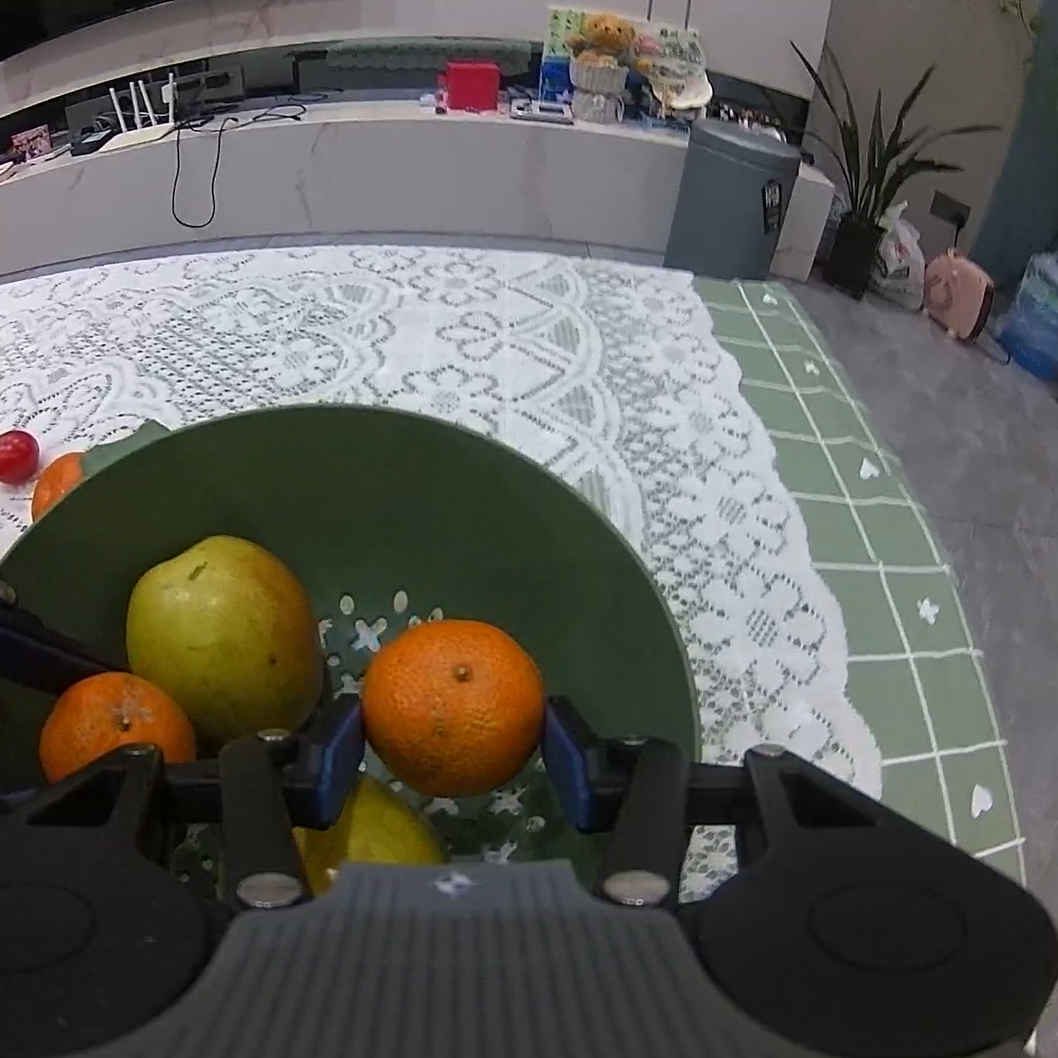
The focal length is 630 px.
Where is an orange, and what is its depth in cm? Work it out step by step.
Location: (453, 694)
Endpoints: (453, 620), (453, 796)
Span in the image = 796 - 620 = 176 px
Actual span ≈ 4.1 cm
Distance from the camera = focal length × actual span / span in the image = 630 × 4.1 / 176 = 14.7 cm
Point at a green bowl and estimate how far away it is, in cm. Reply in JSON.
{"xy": [402, 517], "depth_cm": 21.1}
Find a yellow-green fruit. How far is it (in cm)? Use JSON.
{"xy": [221, 626], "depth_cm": 17.1}
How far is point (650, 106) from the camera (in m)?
1.210
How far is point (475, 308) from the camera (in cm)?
39.0
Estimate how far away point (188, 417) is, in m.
0.318
